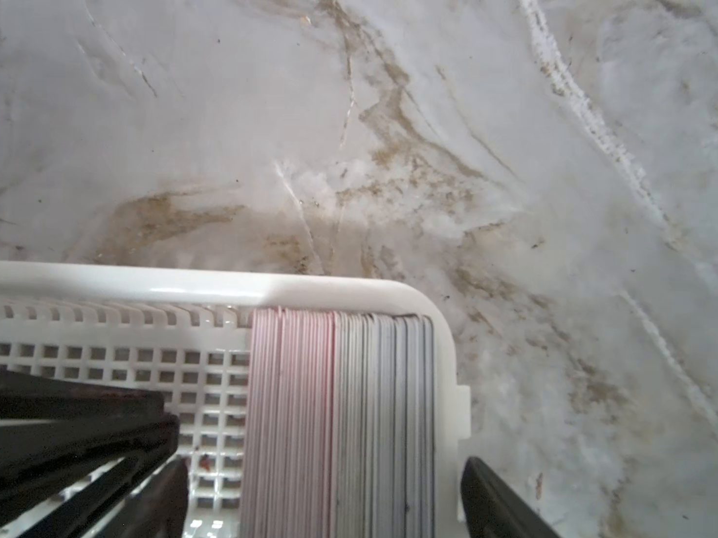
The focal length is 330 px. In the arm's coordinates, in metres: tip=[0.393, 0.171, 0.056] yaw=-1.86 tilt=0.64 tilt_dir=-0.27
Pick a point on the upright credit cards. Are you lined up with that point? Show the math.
Upright credit cards: at (293, 430)
Where the gripper would land if lowered vertically: (326, 478)
Gap right in the image ≈ -0.008 m
Gap up in the image ≈ 0.016 m
Image right, in the arm's axes = (cos(yaw), sin(yaw)) = (cos(-1.86), sin(-1.86)) = (-0.285, -0.958)
Image up, in the arm's axes = (-sin(yaw), cos(yaw)) = (0.958, -0.285)
Move = gap right · image right + gap up · image up = -0.008 · (-0.285, -0.958) + 0.016 · (0.958, -0.285) = (0.018, 0.003) m
New position = tip + move = (0.393, 0.171) + (0.018, 0.003) = (0.411, 0.174) m
Length of the move = √(0.018² + 0.003²) = 0.018 m
Lined up (within 0.02 m)? 0.018 < 0.02, so yes
